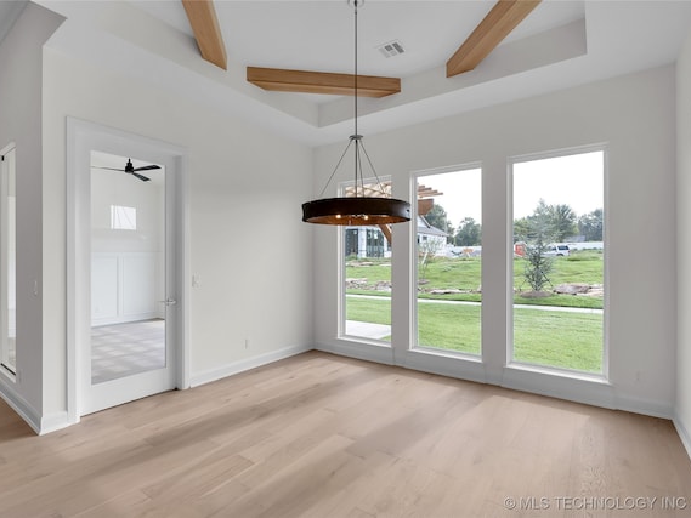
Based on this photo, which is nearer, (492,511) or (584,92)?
(492,511)

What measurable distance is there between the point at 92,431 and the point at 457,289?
3.84 m

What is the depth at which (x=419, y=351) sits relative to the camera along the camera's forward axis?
184 inches

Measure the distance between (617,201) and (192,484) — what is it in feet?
13.5

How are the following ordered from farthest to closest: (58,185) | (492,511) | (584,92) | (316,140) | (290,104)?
(316,140)
(290,104)
(584,92)
(58,185)
(492,511)

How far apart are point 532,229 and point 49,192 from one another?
4.52m

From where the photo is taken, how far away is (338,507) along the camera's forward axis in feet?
6.89

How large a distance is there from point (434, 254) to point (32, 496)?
13.6 feet

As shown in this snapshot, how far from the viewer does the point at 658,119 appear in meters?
3.30

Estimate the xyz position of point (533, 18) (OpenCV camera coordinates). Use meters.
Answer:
(1.54, -1.97, 3.11)

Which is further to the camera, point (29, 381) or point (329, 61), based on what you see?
point (329, 61)

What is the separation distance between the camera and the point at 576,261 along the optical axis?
3.85 m

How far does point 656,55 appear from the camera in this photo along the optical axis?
3113mm

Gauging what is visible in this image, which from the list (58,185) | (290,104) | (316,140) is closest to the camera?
(58,185)

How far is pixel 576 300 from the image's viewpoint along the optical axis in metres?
3.84

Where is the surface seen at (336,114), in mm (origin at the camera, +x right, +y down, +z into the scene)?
(-109, -1798, 4663)

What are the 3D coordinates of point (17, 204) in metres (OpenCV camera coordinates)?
(-2.97, -0.49, 3.32)

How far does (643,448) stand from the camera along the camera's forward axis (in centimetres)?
277

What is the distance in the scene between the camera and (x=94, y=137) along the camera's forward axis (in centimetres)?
327

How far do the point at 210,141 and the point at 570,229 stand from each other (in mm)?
3966

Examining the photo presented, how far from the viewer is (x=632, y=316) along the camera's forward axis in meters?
3.44

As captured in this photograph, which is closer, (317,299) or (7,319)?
(7,319)

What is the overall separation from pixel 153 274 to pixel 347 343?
2.70 m
